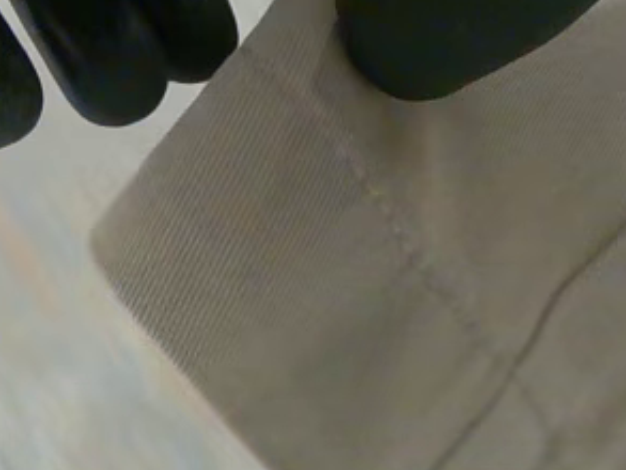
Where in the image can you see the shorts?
[379, 321]

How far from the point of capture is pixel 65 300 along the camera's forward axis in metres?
0.654

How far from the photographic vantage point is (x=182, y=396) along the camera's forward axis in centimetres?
64.6

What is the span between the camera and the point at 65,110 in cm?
67.1

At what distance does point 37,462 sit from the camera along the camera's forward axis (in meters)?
0.640
